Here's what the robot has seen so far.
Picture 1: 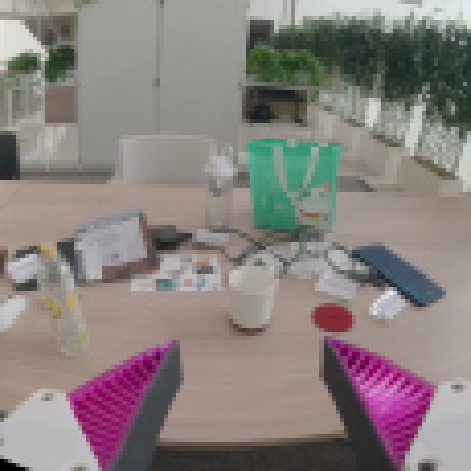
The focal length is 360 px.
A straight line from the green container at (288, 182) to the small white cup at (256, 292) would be 44.2 cm long.
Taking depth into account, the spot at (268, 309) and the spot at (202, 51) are 287.3 cm apart.
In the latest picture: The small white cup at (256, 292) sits 63.5 cm from the camera.
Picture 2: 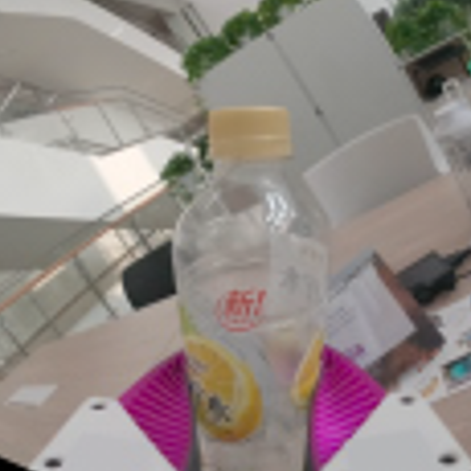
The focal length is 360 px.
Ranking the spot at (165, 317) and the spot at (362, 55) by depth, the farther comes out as the spot at (362, 55).
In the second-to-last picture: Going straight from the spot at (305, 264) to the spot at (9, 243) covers 83.4 cm.
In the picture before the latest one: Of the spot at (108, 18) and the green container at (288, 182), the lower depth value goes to the green container at (288, 182).
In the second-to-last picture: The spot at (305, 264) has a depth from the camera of 90.1 cm.
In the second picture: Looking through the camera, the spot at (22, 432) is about 83.1 cm away.
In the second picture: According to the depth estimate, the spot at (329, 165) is 97.4 cm from the camera.
